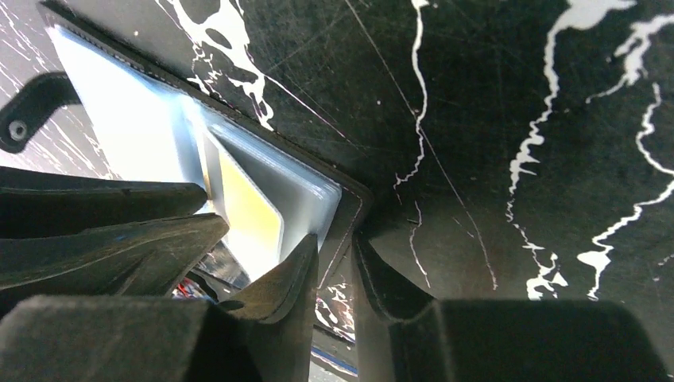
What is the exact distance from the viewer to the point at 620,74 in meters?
0.062

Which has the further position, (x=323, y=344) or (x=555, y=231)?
(x=323, y=344)

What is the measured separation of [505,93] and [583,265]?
2.32 inches

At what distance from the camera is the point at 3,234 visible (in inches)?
4.85

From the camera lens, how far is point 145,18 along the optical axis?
117 mm

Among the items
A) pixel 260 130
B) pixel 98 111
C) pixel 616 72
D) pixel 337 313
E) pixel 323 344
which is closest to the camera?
pixel 616 72

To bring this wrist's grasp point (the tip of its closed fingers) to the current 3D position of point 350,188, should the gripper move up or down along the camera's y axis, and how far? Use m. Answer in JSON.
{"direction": "up", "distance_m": 0.020}

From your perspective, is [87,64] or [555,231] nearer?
[555,231]

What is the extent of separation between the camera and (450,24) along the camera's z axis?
70mm

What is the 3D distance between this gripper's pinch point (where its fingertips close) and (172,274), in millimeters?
68

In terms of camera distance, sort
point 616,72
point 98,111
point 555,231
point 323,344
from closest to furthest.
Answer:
point 616,72 < point 555,231 < point 98,111 < point 323,344

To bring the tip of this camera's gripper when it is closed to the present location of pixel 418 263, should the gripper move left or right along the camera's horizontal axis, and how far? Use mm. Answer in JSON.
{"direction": "right", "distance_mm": 41}

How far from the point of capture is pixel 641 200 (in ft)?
0.249

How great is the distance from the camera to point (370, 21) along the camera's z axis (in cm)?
7.8

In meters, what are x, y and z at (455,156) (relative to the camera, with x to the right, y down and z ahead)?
(0.032, -0.010, 0.093)

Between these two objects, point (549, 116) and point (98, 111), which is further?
point (98, 111)

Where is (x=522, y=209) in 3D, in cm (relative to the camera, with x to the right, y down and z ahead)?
(5.1, 0.4, 9.5)

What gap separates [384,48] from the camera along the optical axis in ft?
0.266

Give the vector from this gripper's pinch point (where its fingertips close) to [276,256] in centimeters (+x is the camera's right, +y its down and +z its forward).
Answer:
(-2.4, 1.5, 3.0)

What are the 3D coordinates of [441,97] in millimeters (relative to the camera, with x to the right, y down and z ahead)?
(25, -23, 83)

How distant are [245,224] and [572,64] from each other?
148 millimetres

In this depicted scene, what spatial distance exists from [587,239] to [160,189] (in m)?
0.163

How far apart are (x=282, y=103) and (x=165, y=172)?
103mm

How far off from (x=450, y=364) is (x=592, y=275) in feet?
0.313

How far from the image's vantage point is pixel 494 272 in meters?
0.120

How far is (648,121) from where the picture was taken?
0.065m

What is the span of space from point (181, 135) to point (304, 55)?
0.283 ft
